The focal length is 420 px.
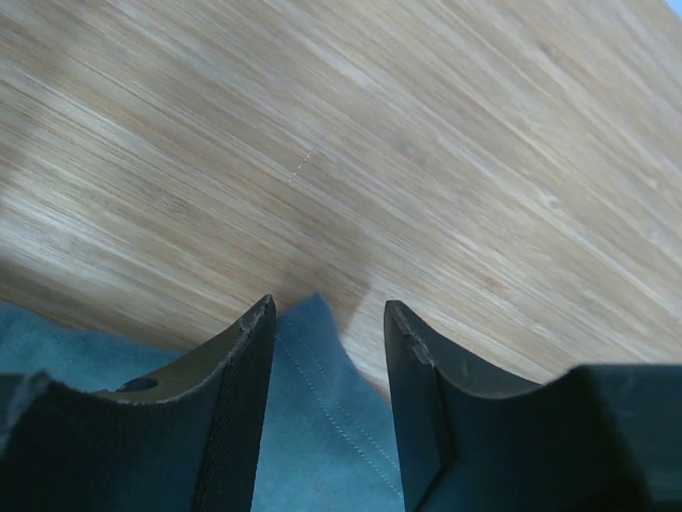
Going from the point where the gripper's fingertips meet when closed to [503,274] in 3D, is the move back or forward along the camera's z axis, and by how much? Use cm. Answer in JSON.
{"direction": "forward", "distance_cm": 3.4}

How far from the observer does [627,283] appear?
0.668ft

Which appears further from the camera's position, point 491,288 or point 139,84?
point 491,288

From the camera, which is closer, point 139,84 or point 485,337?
point 139,84

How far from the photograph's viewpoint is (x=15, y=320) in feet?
0.398

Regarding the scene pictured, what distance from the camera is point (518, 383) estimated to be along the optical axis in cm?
7.6

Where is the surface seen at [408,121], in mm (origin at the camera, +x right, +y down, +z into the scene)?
(26, -53, 161)

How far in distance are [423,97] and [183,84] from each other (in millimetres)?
88

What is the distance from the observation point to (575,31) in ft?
0.575

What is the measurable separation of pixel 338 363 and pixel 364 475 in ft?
0.175

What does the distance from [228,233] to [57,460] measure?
4.57 inches

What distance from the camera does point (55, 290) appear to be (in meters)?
0.137

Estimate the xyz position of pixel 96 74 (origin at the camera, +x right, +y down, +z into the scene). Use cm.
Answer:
(-7.8, -5.8, 13.1)

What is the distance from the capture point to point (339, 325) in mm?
166

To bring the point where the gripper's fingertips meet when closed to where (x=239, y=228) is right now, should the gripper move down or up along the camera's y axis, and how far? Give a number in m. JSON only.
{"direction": "up", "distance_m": 0.029}

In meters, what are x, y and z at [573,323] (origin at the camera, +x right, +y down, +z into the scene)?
(0.111, 0.031, 0.198)

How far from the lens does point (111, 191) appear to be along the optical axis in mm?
137

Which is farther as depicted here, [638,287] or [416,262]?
[638,287]

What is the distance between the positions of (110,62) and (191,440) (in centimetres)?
12.5

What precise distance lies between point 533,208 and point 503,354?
6.7 cm

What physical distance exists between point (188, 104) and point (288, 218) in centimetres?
5.1

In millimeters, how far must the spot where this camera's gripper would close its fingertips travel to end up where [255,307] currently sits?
28

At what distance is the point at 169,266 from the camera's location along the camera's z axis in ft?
0.478

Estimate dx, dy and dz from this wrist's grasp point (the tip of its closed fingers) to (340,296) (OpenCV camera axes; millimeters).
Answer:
(3, -3, 15)

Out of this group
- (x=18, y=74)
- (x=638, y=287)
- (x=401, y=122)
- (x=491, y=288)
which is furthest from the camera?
(x=638, y=287)

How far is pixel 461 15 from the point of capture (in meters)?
0.161

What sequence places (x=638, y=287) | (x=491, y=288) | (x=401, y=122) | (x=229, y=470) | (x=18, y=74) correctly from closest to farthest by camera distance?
1. (x=229, y=470)
2. (x=18, y=74)
3. (x=401, y=122)
4. (x=491, y=288)
5. (x=638, y=287)
